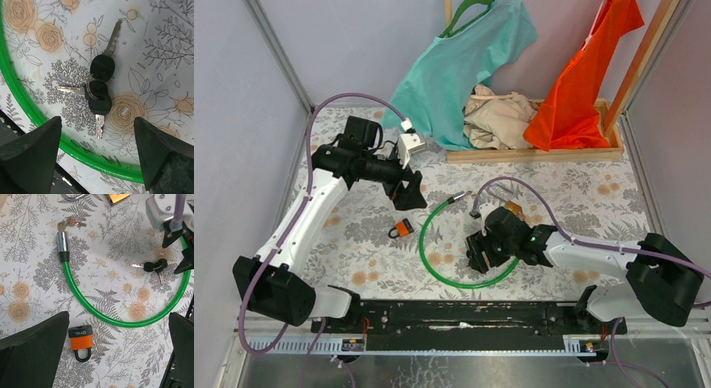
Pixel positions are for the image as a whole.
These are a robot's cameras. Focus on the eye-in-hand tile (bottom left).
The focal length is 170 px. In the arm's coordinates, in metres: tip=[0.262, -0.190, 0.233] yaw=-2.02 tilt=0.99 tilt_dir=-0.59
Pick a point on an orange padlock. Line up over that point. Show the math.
Orange padlock: at (79, 338)
Going straight down, the gripper lands at: (99, 312)
Error right in the picture ≈ -0.039 m
Error up in the picture ≈ -0.051 m
Picture right, in the arm's axes = (cos(yaw), sin(yaw)) = (cos(-2.02), sin(-2.02)) = (-0.434, -0.901)
Picture up, in the arm's axes = (-sin(yaw), cos(yaw)) = (0.901, -0.434)
Move = error right · picture right + error up · picture up = -0.039 · (-0.434, -0.901) + (-0.051) · (0.901, -0.434) = (-0.029, 0.057) m
New position = tip + move = (0.262, -0.190) + (-0.029, 0.057) = (0.233, -0.133) m
Length of the move = √((-0.029)² + 0.057²) = 0.064 m
Lined up already (within 0.02 m)? 0.064 ≥ 0.02, so no
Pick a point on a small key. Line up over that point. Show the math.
Small key: at (70, 222)
Going straight down, the gripper lands at: (99, 312)
Error right in the picture ≈ -0.063 m
Error up in the picture ≈ 0.184 m
Picture right, in the arm's axes = (cos(yaw), sin(yaw)) = (cos(-2.02), sin(-2.02)) = (-0.434, -0.901)
Picture up, in the arm's axes = (-sin(yaw), cos(yaw)) = (0.901, -0.434)
Move = error right · picture right + error up · picture up = -0.063 · (-0.434, -0.901) + 0.184 · (0.901, -0.434) = (0.193, -0.023) m
New position = tip + move = (0.262, -0.190) + (0.193, -0.023) = (0.455, -0.213) m
Length of the move = √(0.193² + (-0.023)²) = 0.194 m
Lined up already (within 0.02 m)? 0.194 ≥ 0.02, so no
